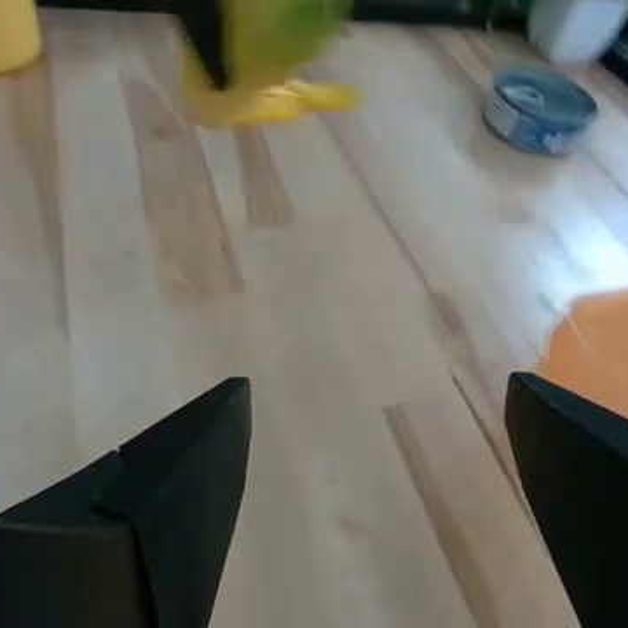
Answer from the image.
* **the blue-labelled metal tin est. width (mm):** 75
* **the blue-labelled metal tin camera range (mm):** 435
